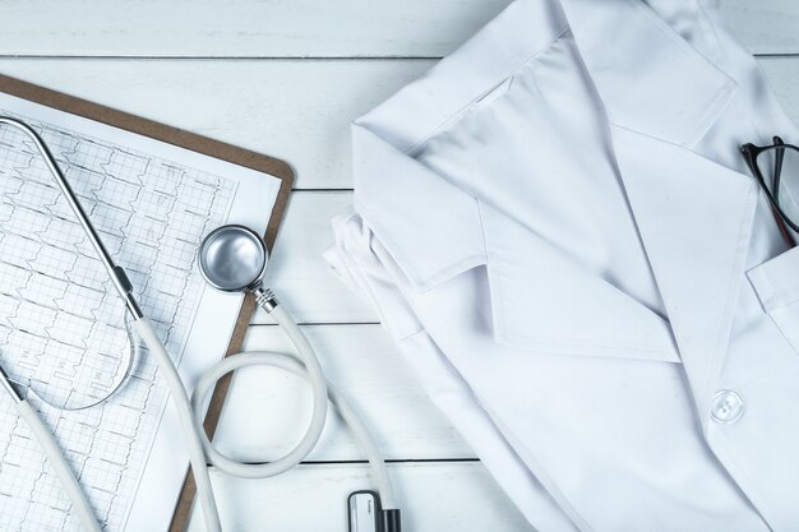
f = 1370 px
Q: Let's figure out how wide the stethoscope chest piece is. (Unit: mm) Format: JSON
A: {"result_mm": 48}
Q: Need depth of the black eyeglasses from the camera. (Unit: mm) Format: JSON
A: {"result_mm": 917}
